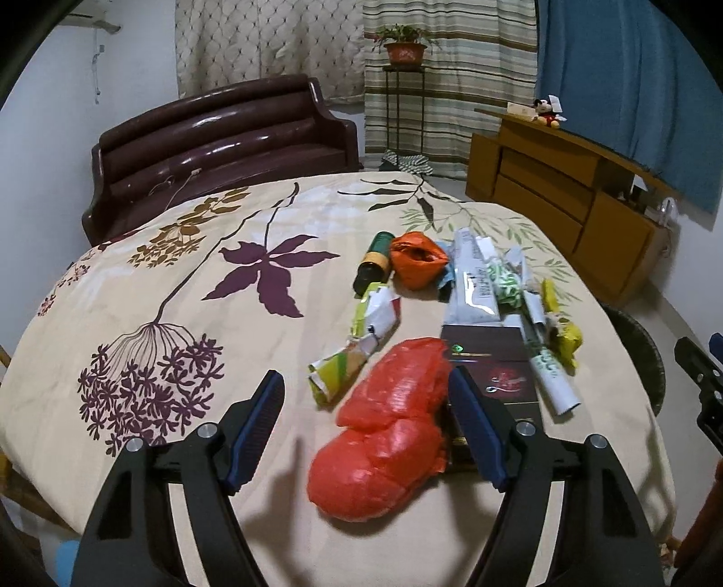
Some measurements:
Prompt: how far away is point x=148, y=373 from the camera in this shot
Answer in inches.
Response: approximately 6.2 inches

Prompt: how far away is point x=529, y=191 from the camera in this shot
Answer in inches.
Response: approximately 49.6 inches

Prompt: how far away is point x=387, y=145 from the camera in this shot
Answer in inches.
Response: approximately 76.9 inches

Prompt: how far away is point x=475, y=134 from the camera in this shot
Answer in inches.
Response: approximately 58.8 inches

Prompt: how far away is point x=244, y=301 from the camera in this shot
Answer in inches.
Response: approximately 8.5 inches

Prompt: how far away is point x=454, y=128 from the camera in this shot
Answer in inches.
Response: approximately 70.6 inches

